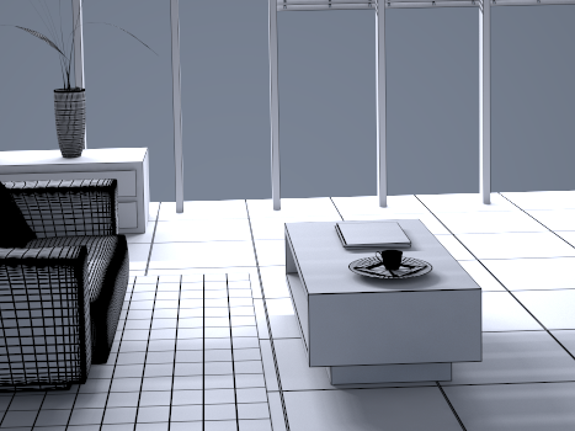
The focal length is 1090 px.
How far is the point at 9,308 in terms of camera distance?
13.2ft

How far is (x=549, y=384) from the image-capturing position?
14.0 ft

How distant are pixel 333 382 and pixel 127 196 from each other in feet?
9.16

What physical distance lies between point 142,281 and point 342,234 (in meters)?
1.32

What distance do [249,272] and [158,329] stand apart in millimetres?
1014

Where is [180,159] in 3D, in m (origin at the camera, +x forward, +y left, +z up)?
(7.29, 0.72, 0.38)

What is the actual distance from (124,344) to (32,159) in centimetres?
244

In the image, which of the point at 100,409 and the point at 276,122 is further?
the point at 276,122

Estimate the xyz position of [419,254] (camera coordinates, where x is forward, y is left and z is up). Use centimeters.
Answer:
(465, -55, -16)

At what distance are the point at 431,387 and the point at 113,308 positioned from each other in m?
1.31

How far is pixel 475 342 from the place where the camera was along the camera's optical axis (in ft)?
13.7

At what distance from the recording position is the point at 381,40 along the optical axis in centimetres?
721

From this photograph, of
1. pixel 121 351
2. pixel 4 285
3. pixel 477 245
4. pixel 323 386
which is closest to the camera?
pixel 4 285

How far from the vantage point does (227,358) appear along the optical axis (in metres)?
4.57

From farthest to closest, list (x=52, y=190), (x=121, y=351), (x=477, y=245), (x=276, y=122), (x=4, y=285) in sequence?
1. (x=276, y=122)
2. (x=477, y=245)
3. (x=52, y=190)
4. (x=121, y=351)
5. (x=4, y=285)

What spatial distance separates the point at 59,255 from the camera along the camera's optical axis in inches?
159

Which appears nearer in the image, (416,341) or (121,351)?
(416,341)

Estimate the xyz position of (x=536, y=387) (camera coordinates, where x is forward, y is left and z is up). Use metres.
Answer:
(4.25, -0.93, -0.64)

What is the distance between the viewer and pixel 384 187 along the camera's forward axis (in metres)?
7.43

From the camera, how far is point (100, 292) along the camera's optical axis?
14.6 ft

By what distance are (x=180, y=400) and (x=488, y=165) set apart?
12.8ft

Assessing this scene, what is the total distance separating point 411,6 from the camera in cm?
730
